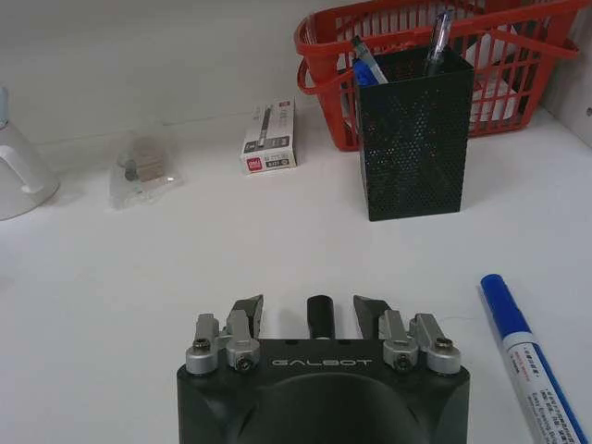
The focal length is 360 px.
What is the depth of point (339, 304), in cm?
22.3
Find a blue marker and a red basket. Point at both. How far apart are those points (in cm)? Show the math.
Blue marker: at (553, 423), depth ≈ 14.3 cm
Red basket: at (512, 42), depth ≈ 26.9 cm
Offset across the image ≈ 22.7 cm
Depth offset = 26.9 - 14.3 = 12.6 cm
Straight-line distance = √(offset across the image² + depth offset²) = √(22.7² + 12.6²) = 26.0 cm
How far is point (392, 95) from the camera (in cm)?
21.6
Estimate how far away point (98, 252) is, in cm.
31.2
